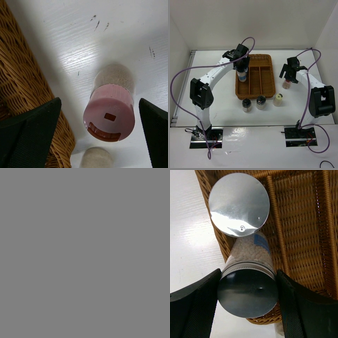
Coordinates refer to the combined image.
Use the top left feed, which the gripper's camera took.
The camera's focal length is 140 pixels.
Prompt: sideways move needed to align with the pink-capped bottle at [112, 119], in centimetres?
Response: right by 1.3 cm

